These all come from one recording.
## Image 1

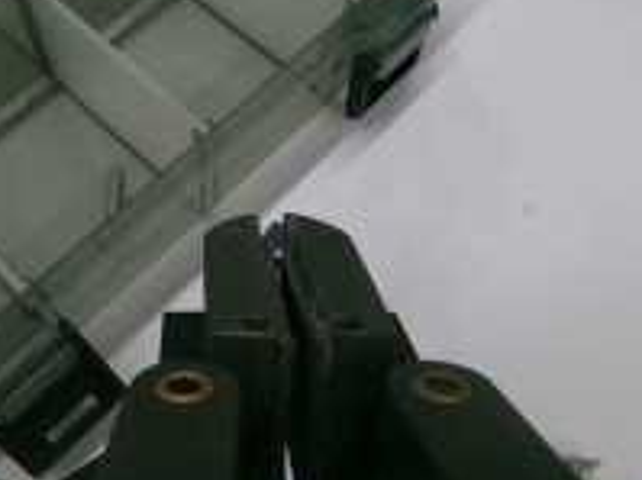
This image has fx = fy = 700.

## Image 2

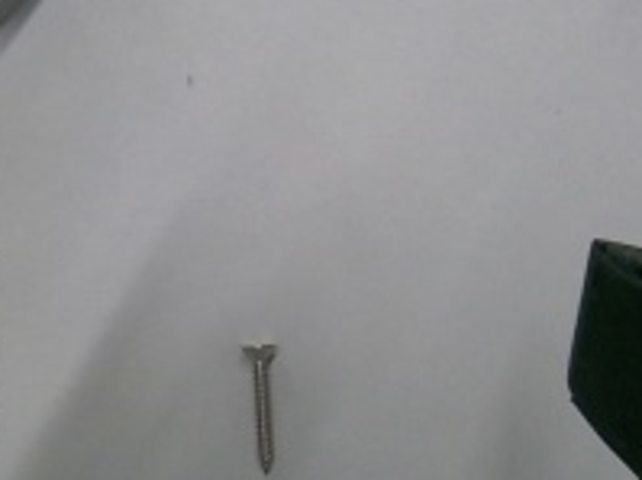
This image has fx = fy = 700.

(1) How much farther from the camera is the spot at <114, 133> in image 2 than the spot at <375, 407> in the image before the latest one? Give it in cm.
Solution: 7.5 centimeters
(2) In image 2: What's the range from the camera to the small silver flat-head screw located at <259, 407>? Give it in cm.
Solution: 13.9 centimeters
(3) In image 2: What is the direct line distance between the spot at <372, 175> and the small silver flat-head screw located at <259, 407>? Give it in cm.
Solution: 5.5 centimeters
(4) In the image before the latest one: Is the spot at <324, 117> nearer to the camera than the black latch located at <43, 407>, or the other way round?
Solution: The black latch located at <43, 407>
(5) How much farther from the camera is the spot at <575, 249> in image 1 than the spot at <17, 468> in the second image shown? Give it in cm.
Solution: 6.0 centimeters
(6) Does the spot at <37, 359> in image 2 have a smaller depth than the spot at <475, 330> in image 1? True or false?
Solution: True
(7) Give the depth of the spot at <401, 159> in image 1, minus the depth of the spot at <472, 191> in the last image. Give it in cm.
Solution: 3.4 centimeters
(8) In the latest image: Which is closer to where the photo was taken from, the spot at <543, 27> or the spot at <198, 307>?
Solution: The spot at <198, 307>
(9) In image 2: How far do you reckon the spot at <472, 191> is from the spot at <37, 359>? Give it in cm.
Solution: 9.8 centimeters
